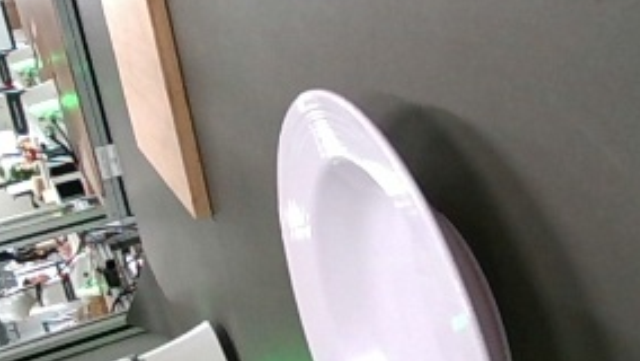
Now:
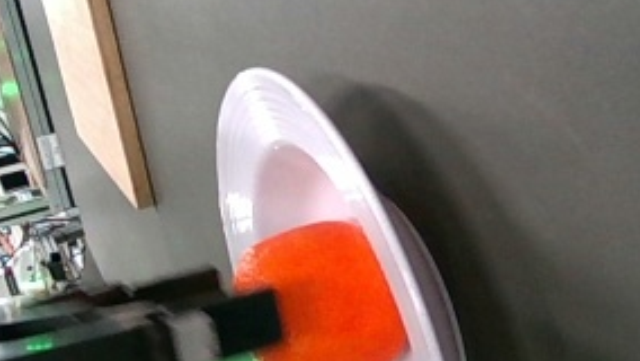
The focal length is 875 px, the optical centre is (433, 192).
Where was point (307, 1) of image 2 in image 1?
[364, 25]
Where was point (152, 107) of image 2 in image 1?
[211, 121]
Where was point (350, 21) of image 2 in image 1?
[404, 45]
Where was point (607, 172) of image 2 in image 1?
out of view
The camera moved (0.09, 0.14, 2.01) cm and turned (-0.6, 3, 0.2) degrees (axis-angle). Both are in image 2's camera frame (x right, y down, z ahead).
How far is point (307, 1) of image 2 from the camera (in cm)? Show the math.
Same point in image 1: (364, 25)
Lens distortion: small
With the camera's turn undone = (364, 25) rotated by (0.6, -3, -0.2) degrees = (317, 15)
Disparity in y = 15 - 1 = 14 px
Pixels from centre = 15 - 192 = -177 px
Depth = (focal length * move down - pixels from centre * move ahead) / disparity = (875 * 0.14 - (-177) * 2.01) / 14 = (122.5 - (-355.77)) / 14 = 478.27 / 14 = 34.2 cm
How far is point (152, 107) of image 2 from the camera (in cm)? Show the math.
Same point in image 1: (211, 121)
Lens distortion: small
With the camera's turn undone = (211, 121) rotated by (0.6, -3, -0.2) degrees = (161, 112)
Disparity in x = 161 - 152 = 9 px, too small to triangulate
Depth by eye ~ 67.3 cm
